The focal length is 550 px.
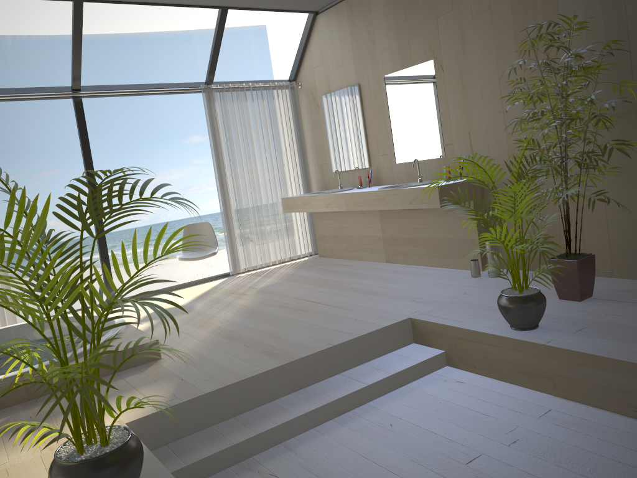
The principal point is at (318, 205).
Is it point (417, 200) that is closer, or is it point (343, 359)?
point (343, 359)

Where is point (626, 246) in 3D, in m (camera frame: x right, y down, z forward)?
(2.08, 0.28, 3.72)

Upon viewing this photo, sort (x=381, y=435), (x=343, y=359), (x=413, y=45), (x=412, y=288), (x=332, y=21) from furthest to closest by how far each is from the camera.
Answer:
(x=332, y=21) → (x=413, y=45) → (x=412, y=288) → (x=343, y=359) → (x=381, y=435)

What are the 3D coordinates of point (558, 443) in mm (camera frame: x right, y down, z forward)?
(1023, 1013, 2350)

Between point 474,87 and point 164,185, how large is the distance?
126 inches

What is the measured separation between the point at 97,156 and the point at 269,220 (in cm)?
1040

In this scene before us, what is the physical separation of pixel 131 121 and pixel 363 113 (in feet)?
37.1

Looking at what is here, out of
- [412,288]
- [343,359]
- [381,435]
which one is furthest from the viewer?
[412,288]

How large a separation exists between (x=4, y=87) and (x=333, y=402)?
46.7ft

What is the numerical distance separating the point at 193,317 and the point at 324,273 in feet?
4.99

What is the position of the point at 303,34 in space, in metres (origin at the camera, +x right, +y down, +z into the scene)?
(-0.17, -1.95, 6.28)

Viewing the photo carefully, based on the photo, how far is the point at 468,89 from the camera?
15.0ft

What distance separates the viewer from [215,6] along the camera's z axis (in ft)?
17.7

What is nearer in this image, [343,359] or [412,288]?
[343,359]

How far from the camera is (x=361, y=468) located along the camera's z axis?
2.38 meters

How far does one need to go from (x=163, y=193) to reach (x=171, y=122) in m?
2.03

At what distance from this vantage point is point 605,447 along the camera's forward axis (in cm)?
227

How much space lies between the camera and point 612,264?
382cm

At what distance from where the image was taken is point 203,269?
16.1 m

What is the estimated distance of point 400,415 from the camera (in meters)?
2.81

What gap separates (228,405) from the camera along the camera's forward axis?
284 cm

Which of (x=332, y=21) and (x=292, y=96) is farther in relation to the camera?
(x=292, y=96)

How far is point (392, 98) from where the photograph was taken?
17.5 feet
